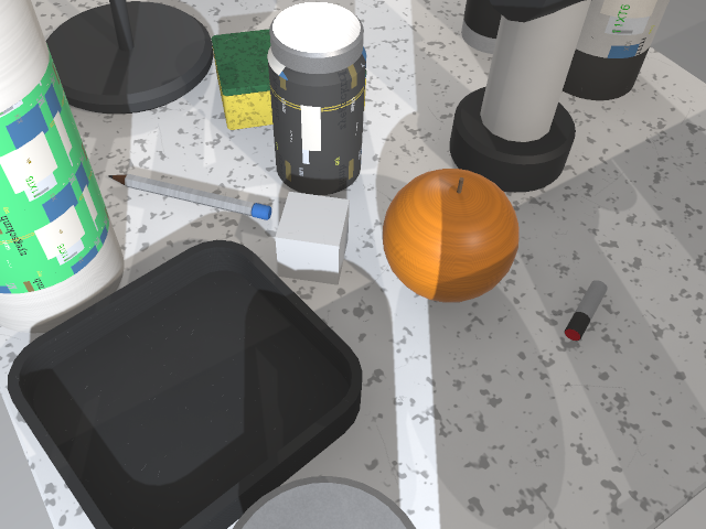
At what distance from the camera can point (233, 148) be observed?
0.521 meters

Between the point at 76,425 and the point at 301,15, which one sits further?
the point at 301,15

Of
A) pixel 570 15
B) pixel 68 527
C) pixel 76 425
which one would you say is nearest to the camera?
pixel 68 527

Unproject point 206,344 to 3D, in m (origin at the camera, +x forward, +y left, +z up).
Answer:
(0.413, 0.085, -0.047)

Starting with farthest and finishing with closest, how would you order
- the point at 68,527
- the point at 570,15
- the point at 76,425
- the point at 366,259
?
the point at 366,259 → the point at 570,15 → the point at 76,425 → the point at 68,527

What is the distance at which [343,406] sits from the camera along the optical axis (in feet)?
1.199

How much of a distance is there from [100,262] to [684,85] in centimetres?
47.7

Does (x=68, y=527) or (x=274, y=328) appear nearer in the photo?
(x=68, y=527)

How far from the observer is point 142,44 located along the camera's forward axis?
0.566 metres

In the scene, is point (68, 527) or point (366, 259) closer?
point (68, 527)

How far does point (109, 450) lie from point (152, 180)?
0.193 meters

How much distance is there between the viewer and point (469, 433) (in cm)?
38.6

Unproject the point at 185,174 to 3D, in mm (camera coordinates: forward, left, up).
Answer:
(502, 119, 64)

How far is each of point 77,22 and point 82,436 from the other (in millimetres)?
367

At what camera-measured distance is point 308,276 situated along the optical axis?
44.3 centimetres

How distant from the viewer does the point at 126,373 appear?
0.400 metres

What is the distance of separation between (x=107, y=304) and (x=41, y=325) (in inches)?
1.82

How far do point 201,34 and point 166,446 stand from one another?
35.0cm

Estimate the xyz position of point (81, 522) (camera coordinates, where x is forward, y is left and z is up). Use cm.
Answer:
(35.1, 13.5, -12.8)

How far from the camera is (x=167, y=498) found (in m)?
0.356

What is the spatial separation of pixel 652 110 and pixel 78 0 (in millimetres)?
503

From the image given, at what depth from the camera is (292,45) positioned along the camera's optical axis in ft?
1.324

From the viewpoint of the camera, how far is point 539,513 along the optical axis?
0.360 meters
